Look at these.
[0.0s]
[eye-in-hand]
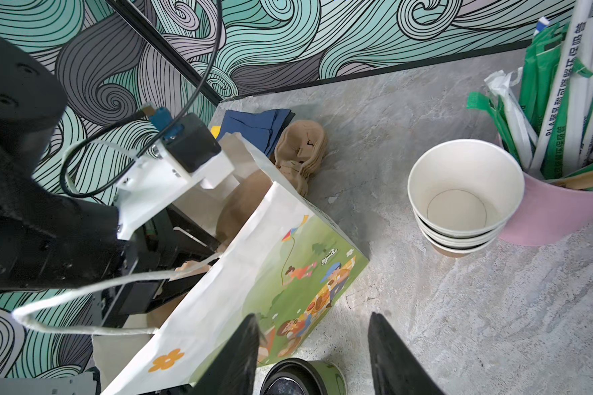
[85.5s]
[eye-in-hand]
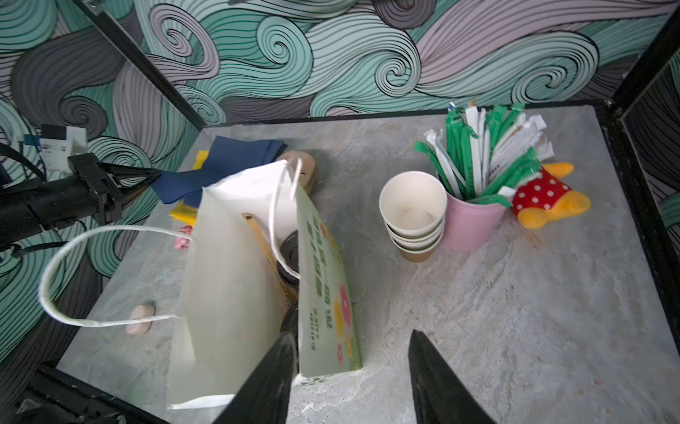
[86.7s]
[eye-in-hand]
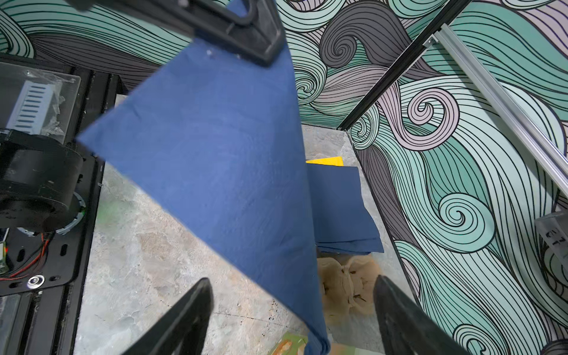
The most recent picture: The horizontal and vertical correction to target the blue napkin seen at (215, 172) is 2.7 cm to the left and 5.5 cm up.
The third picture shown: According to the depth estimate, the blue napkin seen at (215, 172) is 7.3 cm from the camera.
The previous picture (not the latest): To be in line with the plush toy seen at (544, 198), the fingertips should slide 32.2 cm to the right.
